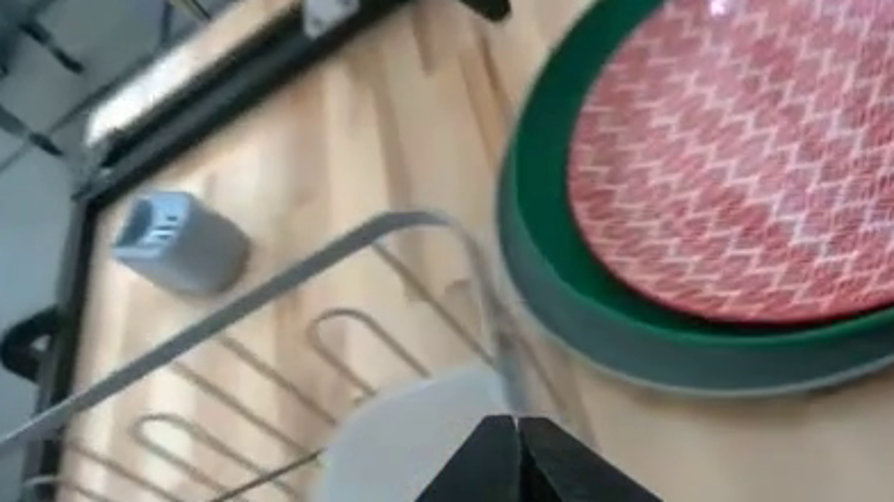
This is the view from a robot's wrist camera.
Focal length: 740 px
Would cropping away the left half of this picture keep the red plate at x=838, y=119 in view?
yes
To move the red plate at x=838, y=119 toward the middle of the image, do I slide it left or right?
left
